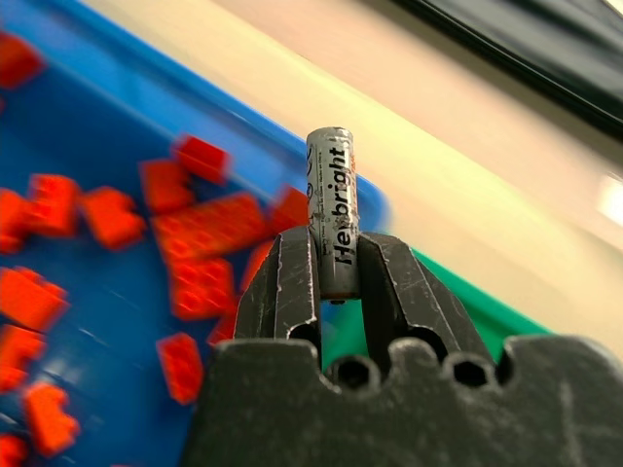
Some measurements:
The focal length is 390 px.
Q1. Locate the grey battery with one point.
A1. (331, 208)

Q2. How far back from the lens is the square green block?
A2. I can't spot any square green block.

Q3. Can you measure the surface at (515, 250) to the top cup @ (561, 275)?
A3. The camera can't see the top cup from here.

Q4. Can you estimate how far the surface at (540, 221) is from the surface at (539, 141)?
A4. My estimate is 7.7 cm.

